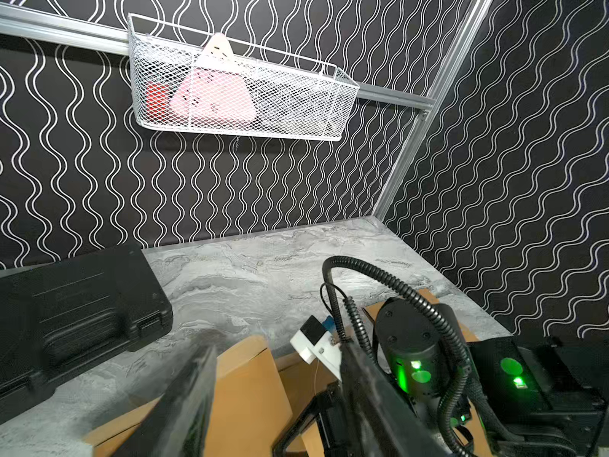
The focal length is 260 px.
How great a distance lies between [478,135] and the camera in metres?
0.77

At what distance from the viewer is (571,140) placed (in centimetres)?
62.2

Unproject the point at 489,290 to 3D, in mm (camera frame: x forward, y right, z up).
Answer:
(800, 528, -165)

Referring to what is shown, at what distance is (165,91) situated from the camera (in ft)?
1.06

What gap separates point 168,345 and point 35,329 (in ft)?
0.58

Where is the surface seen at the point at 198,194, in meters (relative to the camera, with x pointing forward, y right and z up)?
(0.581, -0.252, 0.076)

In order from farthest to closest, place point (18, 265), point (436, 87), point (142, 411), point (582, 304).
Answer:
1. point (436, 87)
2. point (582, 304)
3. point (18, 265)
4. point (142, 411)

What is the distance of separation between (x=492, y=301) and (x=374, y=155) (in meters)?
0.53

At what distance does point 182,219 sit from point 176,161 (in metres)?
0.14

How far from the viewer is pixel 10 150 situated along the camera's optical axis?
1.200 ft

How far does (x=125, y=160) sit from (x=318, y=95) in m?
0.39

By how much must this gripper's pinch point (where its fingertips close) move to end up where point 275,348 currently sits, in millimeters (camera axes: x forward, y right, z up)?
(382, -48, -161)

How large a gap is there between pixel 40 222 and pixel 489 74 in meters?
1.11

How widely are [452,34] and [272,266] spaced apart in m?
0.80

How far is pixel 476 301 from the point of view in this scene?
833 mm

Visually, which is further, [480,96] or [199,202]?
[480,96]

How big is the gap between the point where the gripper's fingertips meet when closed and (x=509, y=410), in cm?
23.0

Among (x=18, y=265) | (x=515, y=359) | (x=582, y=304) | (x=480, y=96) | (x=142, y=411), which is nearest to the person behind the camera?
(x=515, y=359)

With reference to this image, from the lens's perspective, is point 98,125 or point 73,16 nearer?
point 73,16

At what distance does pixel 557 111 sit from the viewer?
0.63 meters

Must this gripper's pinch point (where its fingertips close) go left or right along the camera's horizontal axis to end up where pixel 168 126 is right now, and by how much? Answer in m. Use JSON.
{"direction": "left", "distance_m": 0.187}

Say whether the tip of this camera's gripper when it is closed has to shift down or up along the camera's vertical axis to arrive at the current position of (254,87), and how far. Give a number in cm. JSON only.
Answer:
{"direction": "up", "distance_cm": 25.3}

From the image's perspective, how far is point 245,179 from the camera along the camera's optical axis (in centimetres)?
63.0

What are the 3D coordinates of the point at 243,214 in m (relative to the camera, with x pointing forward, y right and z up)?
(0.688, -0.171, 0.038)

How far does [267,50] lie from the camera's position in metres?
0.49

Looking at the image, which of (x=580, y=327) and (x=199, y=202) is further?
(x=580, y=327)

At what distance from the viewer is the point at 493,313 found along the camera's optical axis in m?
0.80
